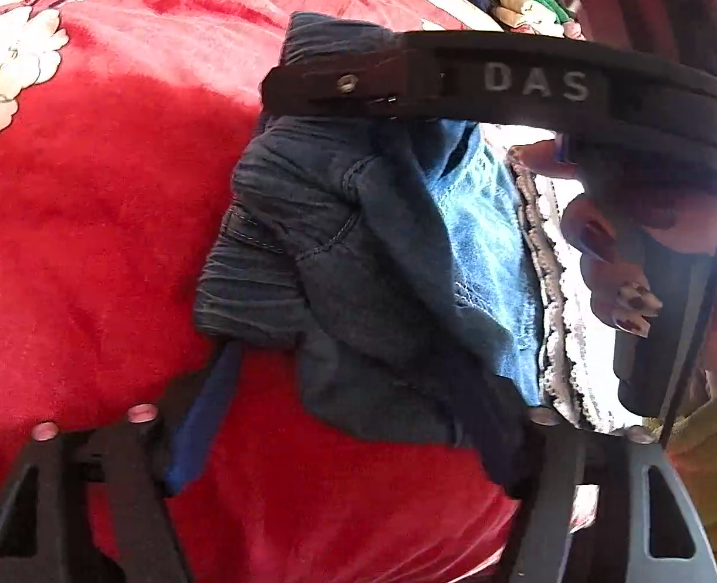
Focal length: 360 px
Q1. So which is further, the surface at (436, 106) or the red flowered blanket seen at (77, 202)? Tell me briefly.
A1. The red flowered blanket seen at (77, 202), I'd say.

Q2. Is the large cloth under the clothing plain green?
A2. No, the cloth under the clothing is red.

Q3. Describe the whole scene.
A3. Dark blue clothing with a gathered edge lies on a red cloth with pale flowers, next to a lighter blue piece and some lacy trim. Black gripper parts reach in from the bottom, and a black bar marked DAS crosses the upper right. Fingers with painted nails are visible on the right, holding a dark device.

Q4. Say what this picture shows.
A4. A black gripper is at a piece of dark blue clothing on a red flowered cloth, with part of a person's hand at the right.

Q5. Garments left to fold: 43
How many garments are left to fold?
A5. There are 43 garments left to fold.

